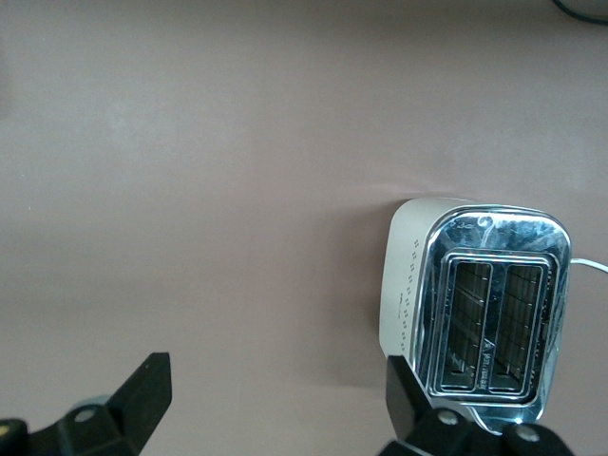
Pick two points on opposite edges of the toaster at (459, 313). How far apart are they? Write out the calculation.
Actual size ≈ 21.0 cm
Edge pixels: (381, 303), (562, 327)
Size in pixels = √((562 − 381)² + (327 − 303)²) = 183 px
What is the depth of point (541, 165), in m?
0.536
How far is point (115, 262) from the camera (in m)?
0.541
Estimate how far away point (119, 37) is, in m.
0.500
